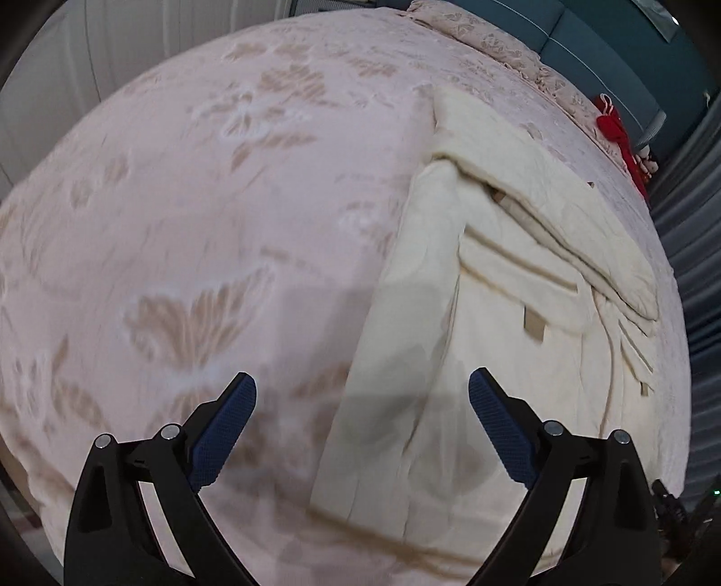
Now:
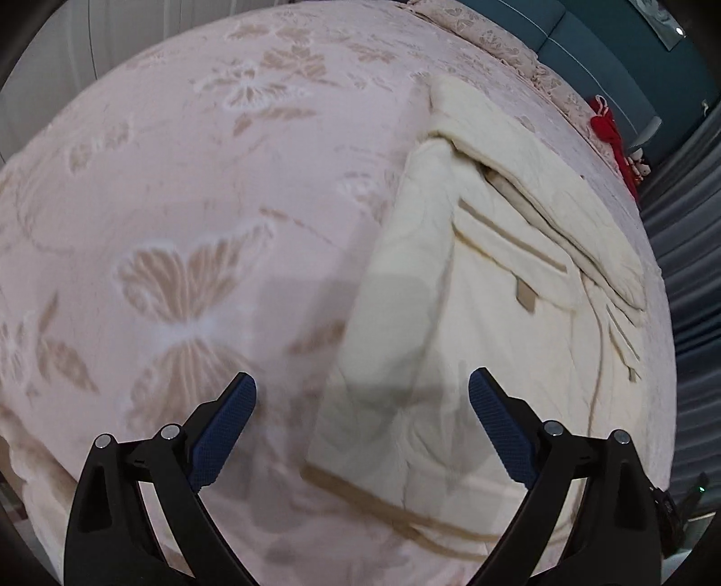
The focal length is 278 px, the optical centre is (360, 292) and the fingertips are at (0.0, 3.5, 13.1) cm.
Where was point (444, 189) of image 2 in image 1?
[449, 217]
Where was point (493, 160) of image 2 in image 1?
[499, 180]
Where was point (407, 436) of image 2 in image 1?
[410, 473]
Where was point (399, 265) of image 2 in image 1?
[402, 306]
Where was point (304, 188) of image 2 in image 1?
[305, 223]
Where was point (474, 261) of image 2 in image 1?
[480, 294]
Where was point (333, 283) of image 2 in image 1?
[336, 325]
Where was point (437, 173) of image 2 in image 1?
[442, 200]
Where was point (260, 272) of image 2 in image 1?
[263, 317]
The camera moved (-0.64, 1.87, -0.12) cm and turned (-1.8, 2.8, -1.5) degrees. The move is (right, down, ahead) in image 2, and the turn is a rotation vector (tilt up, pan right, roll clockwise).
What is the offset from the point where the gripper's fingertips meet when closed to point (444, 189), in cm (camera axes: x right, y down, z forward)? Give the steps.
Match in image 1: (449, 217)
Lens distortion: too large to triangulate
Depth ≈ 19.7 cm
Right of the camera ≈ 6.5 cm
Down from the camera ≈ -7.9 cm
From the fingertips = (right, down, depth) - fingertips = (6.5, -7.9, 19.7) - (0.0, 3.5, 13.1) = (6.5, -11.4, 6.6) cm
Would the fingertips close on that exact spot? no
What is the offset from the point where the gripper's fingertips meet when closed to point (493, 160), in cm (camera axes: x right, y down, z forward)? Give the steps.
Match in image 1: (499, 180)
Lens distortion: too large to triangulate
Depth ≈ 23.3 cm
Right of the camera ≈ 13.4 cm
Down from the camera ≈ -13.2 cm
From the fingertips = (right, down, depth) - fingertips = (13.4, -13.2, 23.3) - (0.0, 3.5, 13.1) = (13.4, -16.7, 10.2) cm
Would the fingertips close on that exact spot? no
